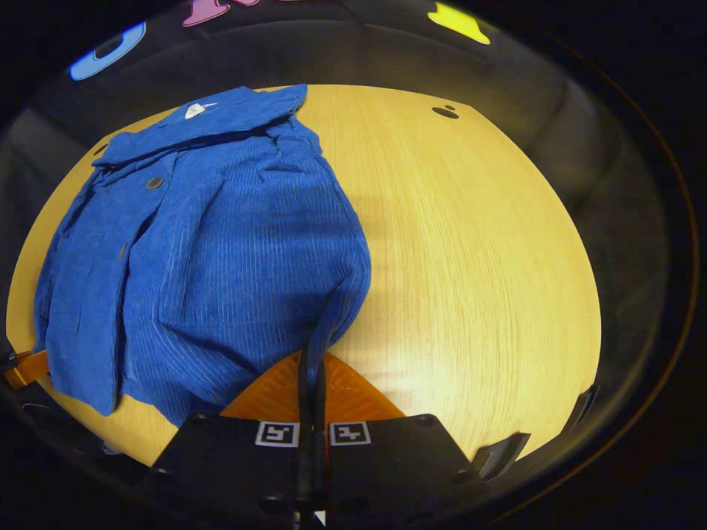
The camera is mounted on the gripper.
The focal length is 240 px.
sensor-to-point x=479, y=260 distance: 18 cm.
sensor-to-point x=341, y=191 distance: 19 cm.
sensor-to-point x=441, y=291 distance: 16 cm.
